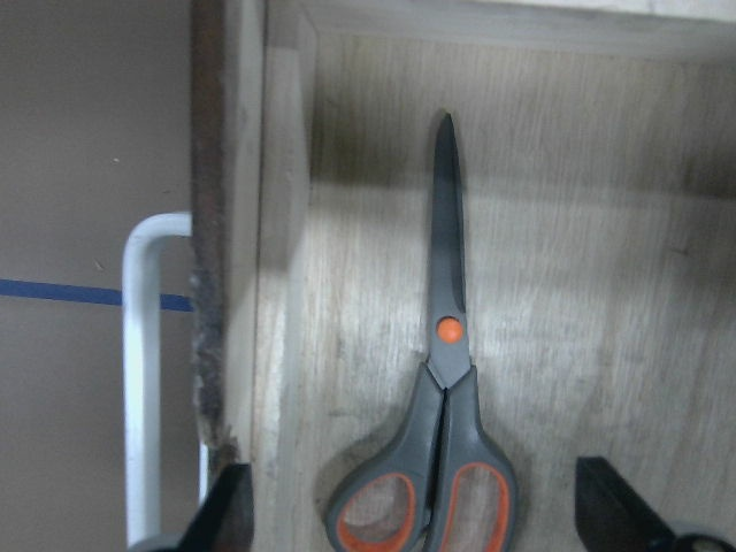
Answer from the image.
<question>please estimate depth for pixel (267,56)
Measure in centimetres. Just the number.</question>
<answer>16.2</answer>
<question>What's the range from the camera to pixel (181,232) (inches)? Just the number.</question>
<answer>7.0</answer>
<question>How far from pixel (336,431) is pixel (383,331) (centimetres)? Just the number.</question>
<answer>4.9</answer>
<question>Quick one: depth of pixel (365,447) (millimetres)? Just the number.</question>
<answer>227</answer>
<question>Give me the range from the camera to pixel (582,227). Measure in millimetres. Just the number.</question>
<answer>205</answer>
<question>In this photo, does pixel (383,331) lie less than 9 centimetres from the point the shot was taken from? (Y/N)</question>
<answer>N</answer>
